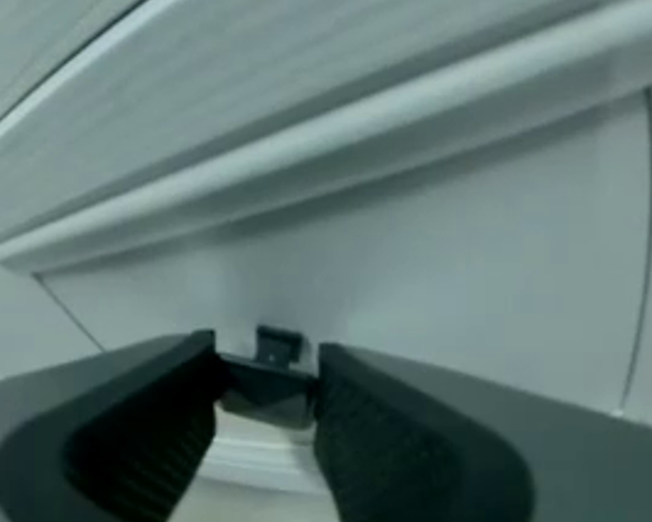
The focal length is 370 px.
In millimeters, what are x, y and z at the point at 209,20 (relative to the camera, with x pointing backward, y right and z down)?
(-56, -21, -44)

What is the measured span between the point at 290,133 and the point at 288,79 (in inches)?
0.45

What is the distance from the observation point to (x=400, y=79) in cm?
6.1

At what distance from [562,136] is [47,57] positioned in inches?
4.78

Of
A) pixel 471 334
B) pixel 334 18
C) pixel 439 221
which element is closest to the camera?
pixel 334 18

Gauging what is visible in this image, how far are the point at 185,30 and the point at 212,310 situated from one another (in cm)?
9.2

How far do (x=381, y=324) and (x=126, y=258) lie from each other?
8.5 centimetres

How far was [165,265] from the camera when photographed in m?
0.115

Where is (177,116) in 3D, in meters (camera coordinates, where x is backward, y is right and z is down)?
(-0.072, -0.032, -0.030)

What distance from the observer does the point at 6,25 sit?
6.0 centimetres

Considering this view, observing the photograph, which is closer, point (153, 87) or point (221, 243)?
point (153, 87)

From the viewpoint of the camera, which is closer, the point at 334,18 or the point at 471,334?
the point at 334,18

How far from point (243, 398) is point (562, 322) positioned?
9.7 cm

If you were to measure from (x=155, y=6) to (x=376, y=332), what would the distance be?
0.351 feet

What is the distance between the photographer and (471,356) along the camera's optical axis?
12.3 cm

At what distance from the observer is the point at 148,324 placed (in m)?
0.142

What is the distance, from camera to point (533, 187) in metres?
0.079

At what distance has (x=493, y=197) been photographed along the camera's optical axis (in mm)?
82

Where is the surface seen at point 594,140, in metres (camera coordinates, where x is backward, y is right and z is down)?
(-0.069, 0.058, -0.022)

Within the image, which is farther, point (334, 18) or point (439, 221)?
point (439, 221)

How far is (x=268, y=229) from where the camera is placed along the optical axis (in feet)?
0.320

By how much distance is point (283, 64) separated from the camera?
61 millimetres

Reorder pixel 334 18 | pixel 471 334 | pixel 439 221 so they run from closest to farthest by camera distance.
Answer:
pixel 334 18
pixel 439 221
pixel 471 334
